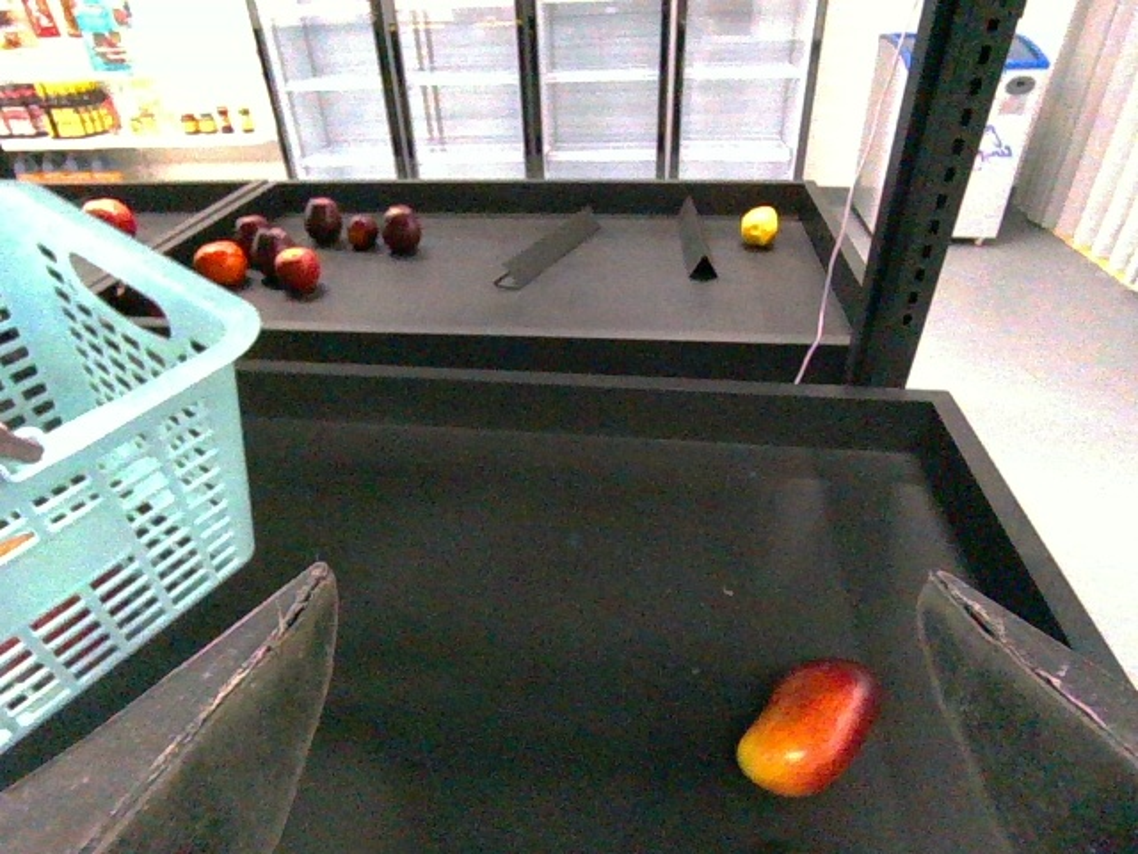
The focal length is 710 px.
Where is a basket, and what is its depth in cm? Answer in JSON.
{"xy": [105, 445], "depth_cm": 32.4}
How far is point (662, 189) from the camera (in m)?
1.46
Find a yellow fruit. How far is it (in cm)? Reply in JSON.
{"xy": [761, 225], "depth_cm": 129.1}
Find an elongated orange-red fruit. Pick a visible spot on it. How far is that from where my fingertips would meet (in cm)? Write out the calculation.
Where the fingertips would meet: pixel (624, 594), depth: about 10.0 cm
Elongated orange-red fruit: pixel (808, 726), depth: about 45.5 cm
Forward = object depth - fingertip depth = 45.5 - 10.0 = 35.5 cm
Right of the fingertips: about 14.7 cm
Down from the fingertips: about 16.6 cm
Straight-line distance = sqrt(forward^2 + right^2 + down^2) = sqrt(35.5^2 + 14.7^2 + 16.6^2) = 41.9 cm
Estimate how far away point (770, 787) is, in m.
0.46
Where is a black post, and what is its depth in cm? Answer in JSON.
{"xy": [927, 178], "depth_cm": 65.1}
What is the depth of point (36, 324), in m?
0.50
